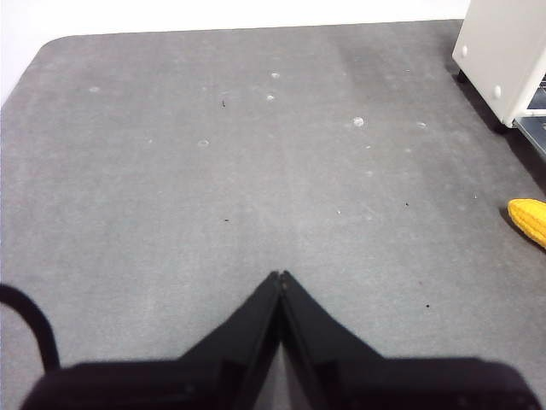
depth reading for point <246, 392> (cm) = 7
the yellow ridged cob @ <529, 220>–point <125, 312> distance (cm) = 42
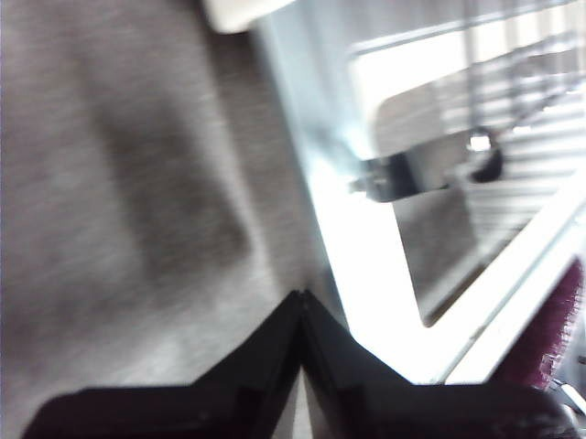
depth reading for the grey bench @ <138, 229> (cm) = 13
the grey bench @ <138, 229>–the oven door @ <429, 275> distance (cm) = 15
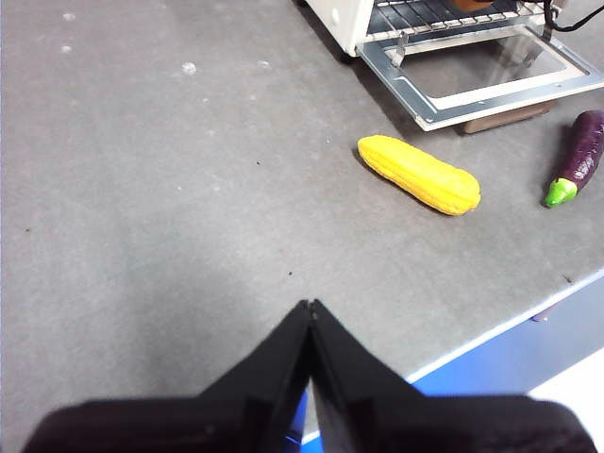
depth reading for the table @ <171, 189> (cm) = 42
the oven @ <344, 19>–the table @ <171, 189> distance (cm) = 30
